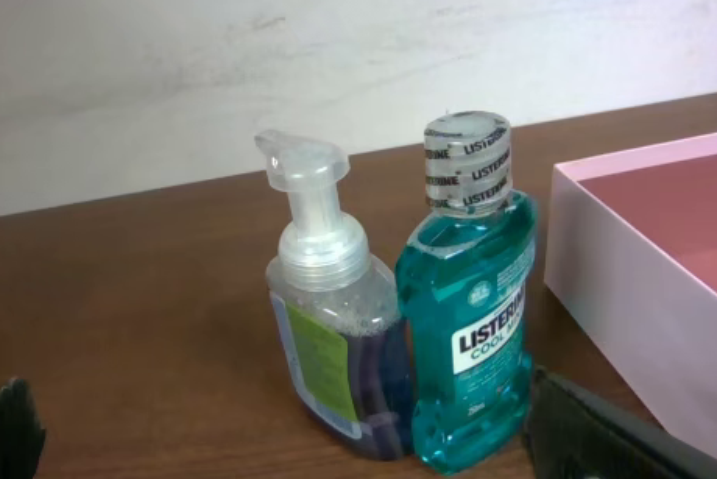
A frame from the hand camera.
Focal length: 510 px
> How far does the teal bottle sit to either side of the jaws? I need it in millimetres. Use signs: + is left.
-70
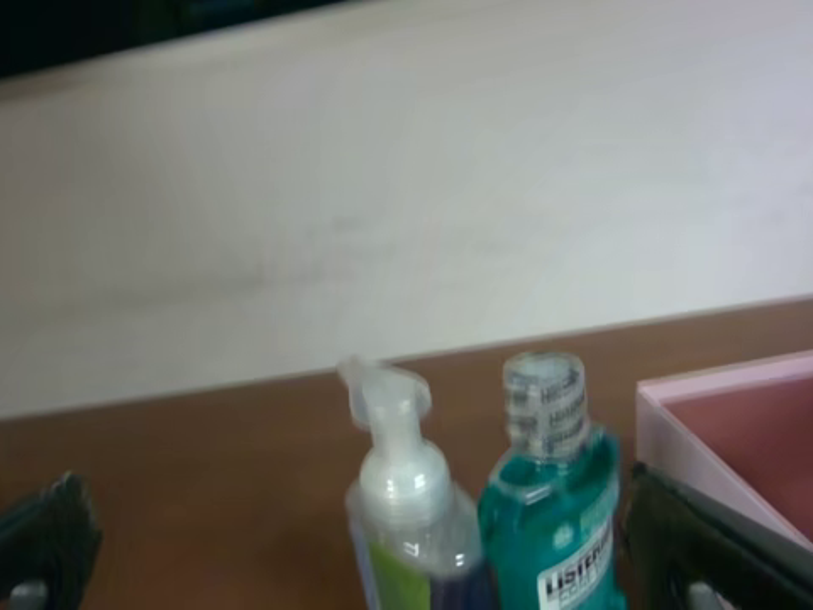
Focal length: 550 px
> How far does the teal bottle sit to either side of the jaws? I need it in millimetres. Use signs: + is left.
-73
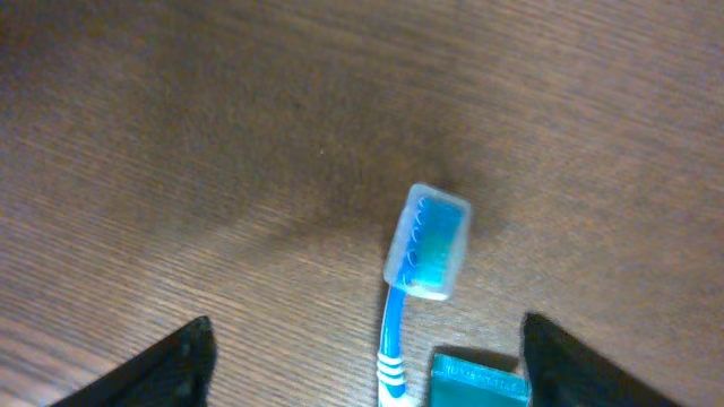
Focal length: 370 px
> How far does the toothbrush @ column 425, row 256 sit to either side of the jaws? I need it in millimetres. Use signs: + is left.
-23
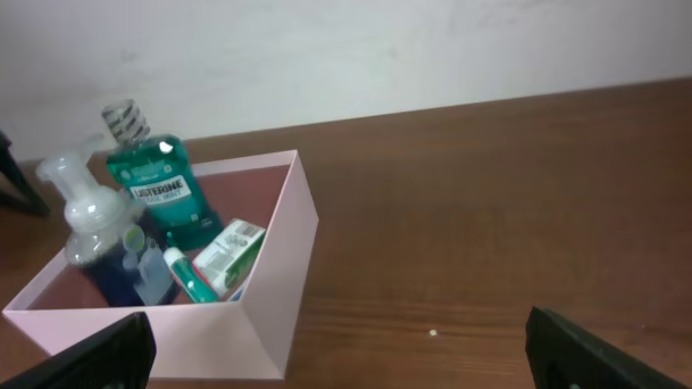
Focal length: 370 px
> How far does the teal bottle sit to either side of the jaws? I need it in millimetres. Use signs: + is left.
+181
